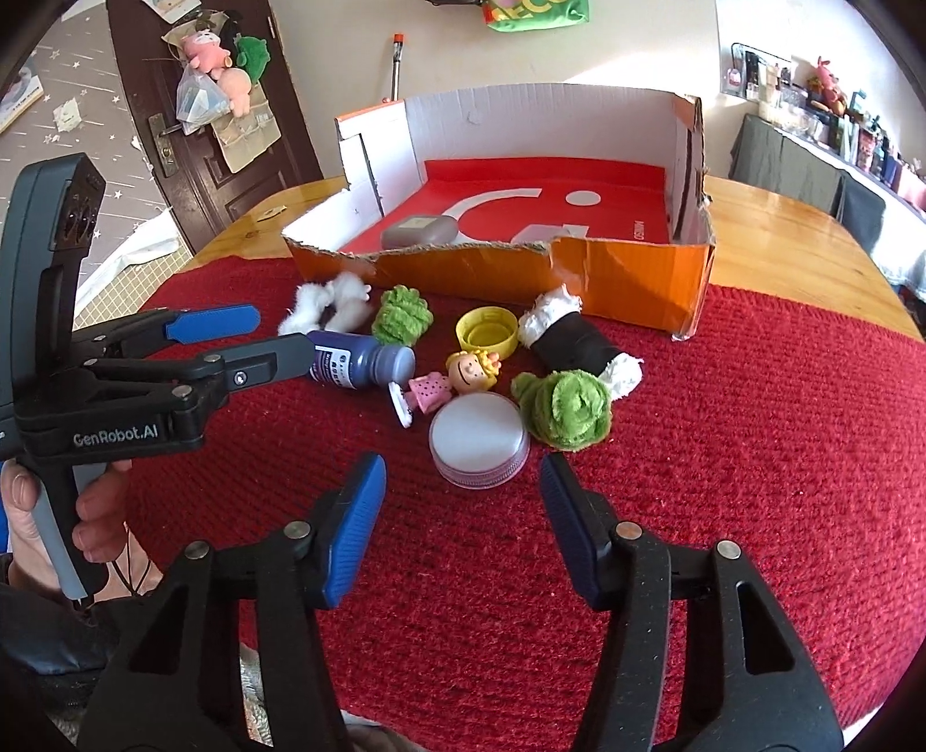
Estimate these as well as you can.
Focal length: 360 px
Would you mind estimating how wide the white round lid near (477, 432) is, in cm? Best guess: 3.6 centimetres.
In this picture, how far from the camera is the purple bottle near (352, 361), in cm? I'd estimate 16.1 centimetres.
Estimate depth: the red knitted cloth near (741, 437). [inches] Looks like 4.6 inches.
